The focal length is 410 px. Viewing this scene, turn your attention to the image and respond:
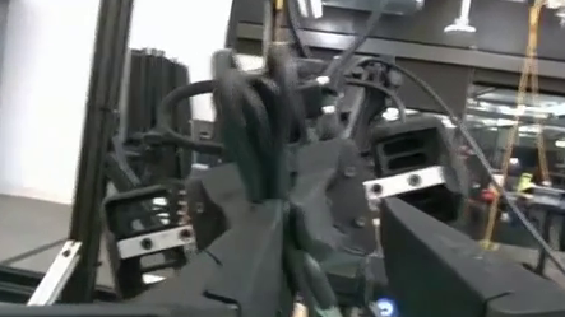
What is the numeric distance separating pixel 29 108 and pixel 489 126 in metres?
4.518

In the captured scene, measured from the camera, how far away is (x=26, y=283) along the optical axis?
2.141 ft

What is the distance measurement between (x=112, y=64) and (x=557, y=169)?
460.6 centimetres

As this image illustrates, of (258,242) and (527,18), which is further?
(527,18)

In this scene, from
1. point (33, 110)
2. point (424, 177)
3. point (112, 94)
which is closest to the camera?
point (424, 177)

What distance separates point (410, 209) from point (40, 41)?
4594 millimetres

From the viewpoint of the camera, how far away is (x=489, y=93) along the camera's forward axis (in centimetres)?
414.7

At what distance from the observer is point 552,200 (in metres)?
3.486

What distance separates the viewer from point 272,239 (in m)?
0.085

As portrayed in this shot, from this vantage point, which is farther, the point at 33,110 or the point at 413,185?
the point at 33,110

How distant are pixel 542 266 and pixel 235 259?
436.6cm

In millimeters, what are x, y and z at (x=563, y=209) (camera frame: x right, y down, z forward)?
(2419, 440, 3436)

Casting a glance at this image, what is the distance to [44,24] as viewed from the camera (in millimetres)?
3906

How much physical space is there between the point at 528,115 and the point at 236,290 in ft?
15.616

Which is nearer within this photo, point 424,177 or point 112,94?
point 424,177

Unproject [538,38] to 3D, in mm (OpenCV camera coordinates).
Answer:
(2608, -1218, 4027)

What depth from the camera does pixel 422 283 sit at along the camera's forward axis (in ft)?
0.256

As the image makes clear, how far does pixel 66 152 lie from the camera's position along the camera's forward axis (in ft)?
13.022

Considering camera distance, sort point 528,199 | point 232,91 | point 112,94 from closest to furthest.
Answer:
point 232,91, point 112,94, point 528,199

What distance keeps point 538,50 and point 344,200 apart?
4.761 m

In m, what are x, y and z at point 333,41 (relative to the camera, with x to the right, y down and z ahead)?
(0.580, -1.323, 4.613)

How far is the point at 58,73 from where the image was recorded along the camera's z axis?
3.917 metres

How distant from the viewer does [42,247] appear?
9.719 ft
